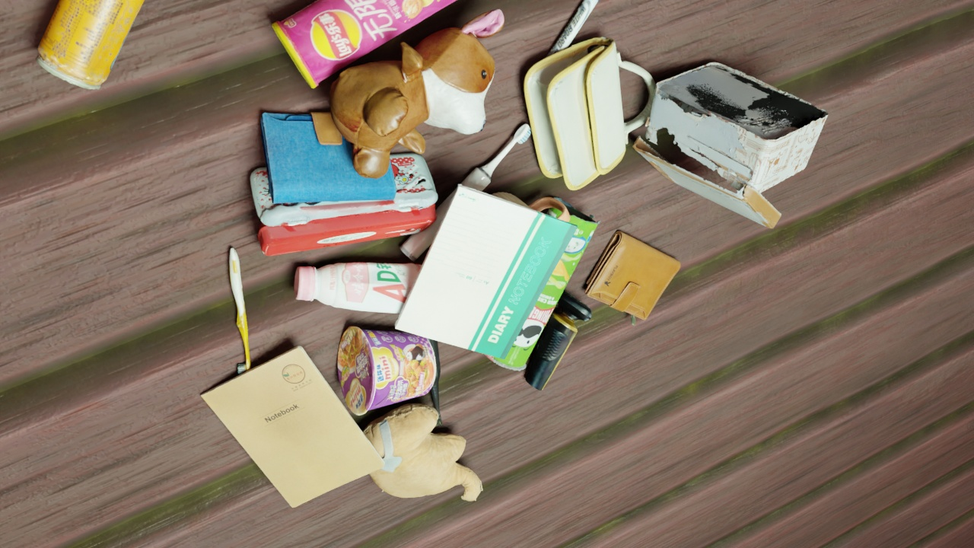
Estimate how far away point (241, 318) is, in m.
0.831
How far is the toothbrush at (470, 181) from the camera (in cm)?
86.9
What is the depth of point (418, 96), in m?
0.662
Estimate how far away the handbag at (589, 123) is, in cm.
86.1
